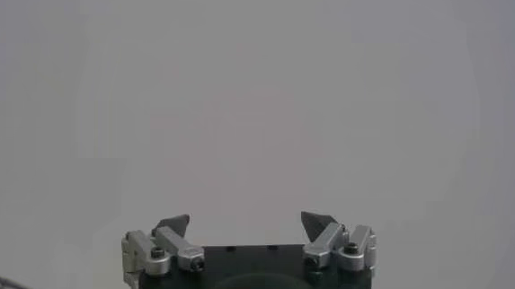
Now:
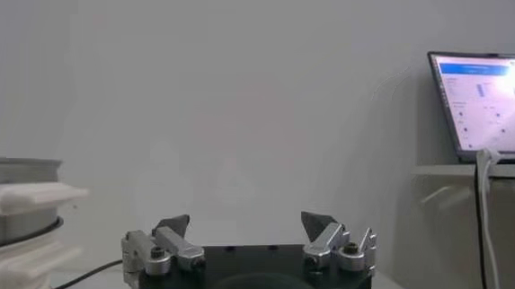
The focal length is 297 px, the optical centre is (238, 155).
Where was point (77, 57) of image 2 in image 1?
[154, 142]
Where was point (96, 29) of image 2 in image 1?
[181, 110]
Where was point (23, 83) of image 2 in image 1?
[94, 162]
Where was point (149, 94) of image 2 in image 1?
[227, 202]
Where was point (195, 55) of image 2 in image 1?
[297, 158]
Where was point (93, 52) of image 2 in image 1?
[171, 138]
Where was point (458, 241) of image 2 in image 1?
out of view
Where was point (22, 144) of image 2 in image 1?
[76, 233]
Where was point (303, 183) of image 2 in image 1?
out of view
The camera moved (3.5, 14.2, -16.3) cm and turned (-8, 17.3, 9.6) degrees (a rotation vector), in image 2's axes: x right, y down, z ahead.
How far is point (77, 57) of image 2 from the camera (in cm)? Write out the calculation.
In image 1: (154, 142)
Lens distortion: small
With the camera's turn undone = (154, 142) rotated by (8, -17.3, -9.6) degrees = (38, 120)
Disparity in y = 120 − 57 = 63 px
Pixels from centre = 120 − 155 = -35 px
Depth = (focal length × move down − pixels from centre × move ahead) ÷ disparity = (297 × 14.2 − (-35) × (-16.3)) ÷ 63 = (4217.4 − 570.5) ÷ 63 = 3646.9 ÷ 63 = 57.9 cm
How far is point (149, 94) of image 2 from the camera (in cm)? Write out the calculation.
In image 1: (227, 202)
Lens distortion: small
With the camera's turn undone = (227, 202) rotated by (8, -17.3, -9.6) degrees = (139, 170)
Disparity in y = 170 − 94 = 76 px
Pixels from centre = 170 − 155 = 15 px
Depth = (focal length × move down − pixels from centre × move ahead) ÷ disparity = (297 × 14.2 − 15 × (-16.3)) ÷ 76 = (4217.4 − (-244.5)) ÷ 76 = 4461.9 ÷ 76 = 58.7 cm
